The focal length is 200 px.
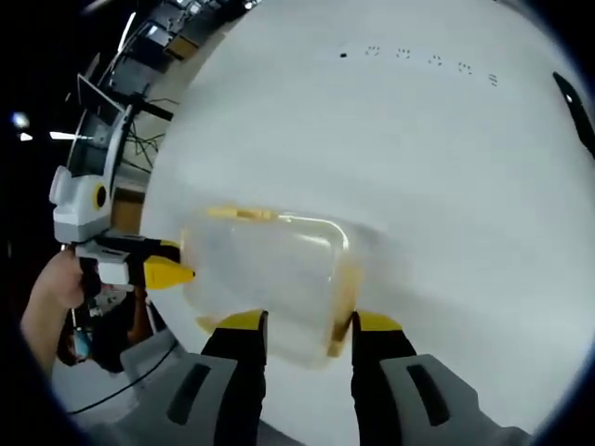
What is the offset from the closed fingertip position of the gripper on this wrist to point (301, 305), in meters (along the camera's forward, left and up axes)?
(0.060, 0.016, -0.024)

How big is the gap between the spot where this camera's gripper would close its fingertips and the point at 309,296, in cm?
5.9

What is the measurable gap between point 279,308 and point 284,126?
0.21m

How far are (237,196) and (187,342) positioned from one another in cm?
31.7

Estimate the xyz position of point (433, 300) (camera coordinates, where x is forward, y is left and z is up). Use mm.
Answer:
(136, -110, -64)

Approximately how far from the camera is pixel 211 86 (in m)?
0.33

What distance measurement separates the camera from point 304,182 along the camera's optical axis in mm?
199

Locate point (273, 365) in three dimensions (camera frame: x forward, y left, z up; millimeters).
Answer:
(200, 41, -175)

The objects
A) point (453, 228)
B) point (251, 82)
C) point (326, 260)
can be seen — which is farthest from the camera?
point (251, 82)

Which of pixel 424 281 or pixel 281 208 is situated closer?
pixel 424 281

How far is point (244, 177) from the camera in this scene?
0.24 metres

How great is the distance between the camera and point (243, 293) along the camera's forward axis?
0.704 feet

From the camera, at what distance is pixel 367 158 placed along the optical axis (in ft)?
0.56

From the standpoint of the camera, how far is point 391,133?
0.16 metres

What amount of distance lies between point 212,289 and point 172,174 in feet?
0.90

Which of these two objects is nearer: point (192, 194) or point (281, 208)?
point (281, 208)

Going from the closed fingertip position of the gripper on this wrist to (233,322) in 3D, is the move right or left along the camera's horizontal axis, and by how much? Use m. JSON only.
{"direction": "left", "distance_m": 0.048}

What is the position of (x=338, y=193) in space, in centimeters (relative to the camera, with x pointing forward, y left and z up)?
(18.2, -3.1, 3.1)

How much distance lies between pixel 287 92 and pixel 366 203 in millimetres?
187

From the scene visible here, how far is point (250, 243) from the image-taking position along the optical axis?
0.22 metres

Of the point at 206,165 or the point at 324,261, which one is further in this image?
the point at 206,165

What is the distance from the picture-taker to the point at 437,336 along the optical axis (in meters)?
0.13

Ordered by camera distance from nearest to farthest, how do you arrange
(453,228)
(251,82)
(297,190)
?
(453,228)
(297,190)
(251,82)

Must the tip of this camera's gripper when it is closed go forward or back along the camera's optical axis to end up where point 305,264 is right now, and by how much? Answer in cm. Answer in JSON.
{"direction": "forward", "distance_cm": 6.1}

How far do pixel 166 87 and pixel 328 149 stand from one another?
8.720 ft

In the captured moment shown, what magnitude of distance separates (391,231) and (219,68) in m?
0.51

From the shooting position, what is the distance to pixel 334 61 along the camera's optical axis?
0.637 ft
